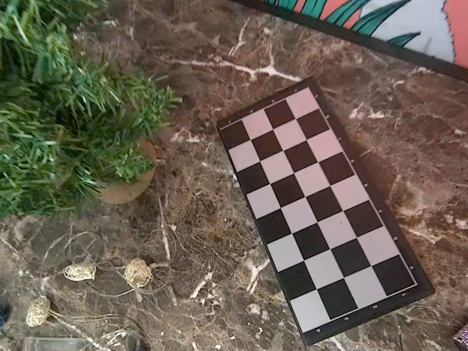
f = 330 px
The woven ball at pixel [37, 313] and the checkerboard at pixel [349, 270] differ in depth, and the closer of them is the checkerboard.
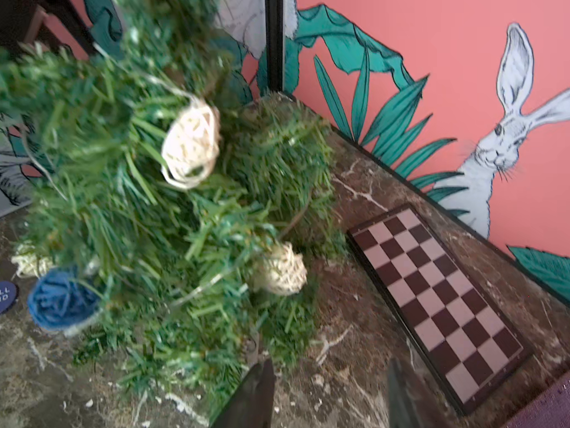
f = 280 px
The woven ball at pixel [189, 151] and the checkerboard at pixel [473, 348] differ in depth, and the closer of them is the woven ball.
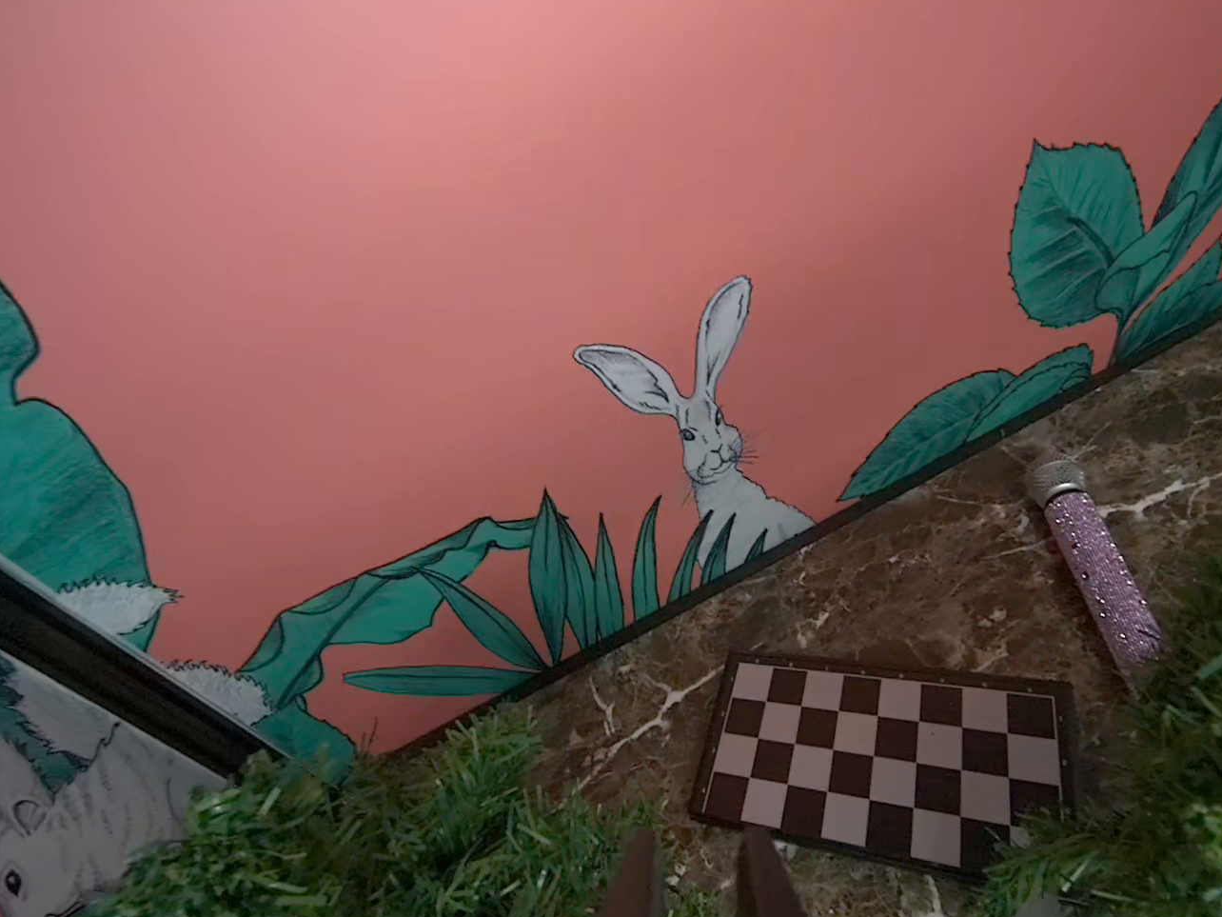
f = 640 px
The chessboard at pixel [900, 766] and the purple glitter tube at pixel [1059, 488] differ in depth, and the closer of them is the chessboard.
